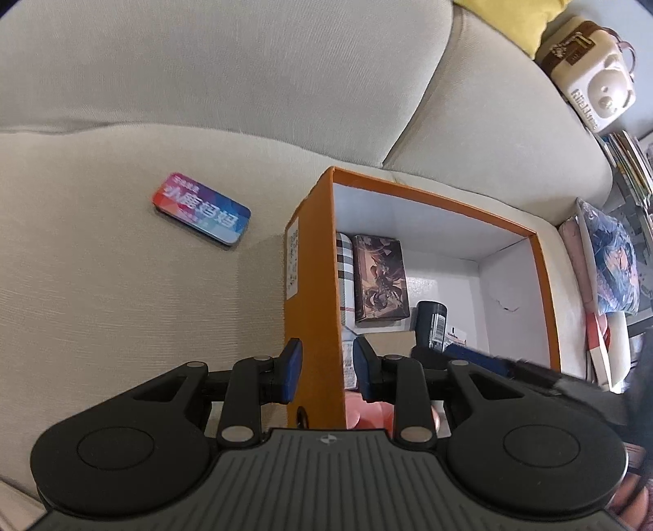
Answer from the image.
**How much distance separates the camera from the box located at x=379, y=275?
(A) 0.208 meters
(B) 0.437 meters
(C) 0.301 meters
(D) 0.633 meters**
C

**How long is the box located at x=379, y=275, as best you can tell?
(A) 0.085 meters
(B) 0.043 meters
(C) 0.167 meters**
A

